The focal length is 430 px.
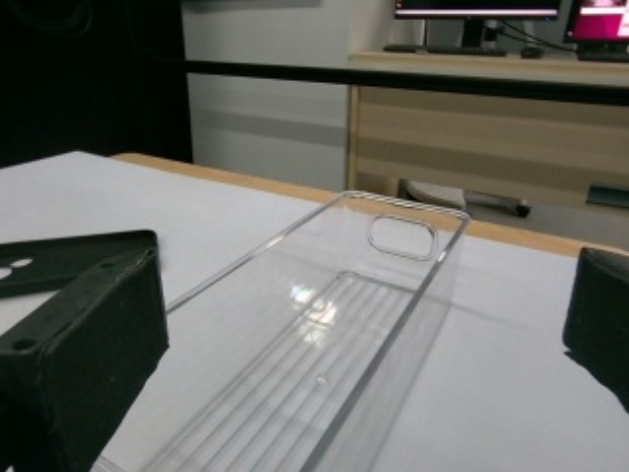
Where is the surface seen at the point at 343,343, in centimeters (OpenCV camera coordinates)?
(1.9, 7.1, 28.3)

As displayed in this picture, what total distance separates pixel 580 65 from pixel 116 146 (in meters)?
1.555

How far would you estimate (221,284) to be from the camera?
221mm

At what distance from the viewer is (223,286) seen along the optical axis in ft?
0.728

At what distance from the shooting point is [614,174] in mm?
1221

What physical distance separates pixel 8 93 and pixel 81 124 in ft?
0.731

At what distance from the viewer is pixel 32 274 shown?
357 millimetres

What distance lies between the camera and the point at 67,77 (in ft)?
4.660

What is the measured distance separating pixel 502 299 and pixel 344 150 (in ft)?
4.379

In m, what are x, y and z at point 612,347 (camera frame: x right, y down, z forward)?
(0.057, 0.021, 0.080)

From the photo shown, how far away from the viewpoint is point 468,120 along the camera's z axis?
1.371 meters

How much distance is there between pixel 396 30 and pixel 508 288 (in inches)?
68.53

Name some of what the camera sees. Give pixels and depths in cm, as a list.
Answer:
- tray (323, 345): 28.0 cm

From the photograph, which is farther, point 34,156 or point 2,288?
point 34,156

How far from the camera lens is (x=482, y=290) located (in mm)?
344

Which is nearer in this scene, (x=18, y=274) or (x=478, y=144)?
(x=18, y=274)

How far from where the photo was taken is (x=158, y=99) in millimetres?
1592

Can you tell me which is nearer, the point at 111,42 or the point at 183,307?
the point at 183,307
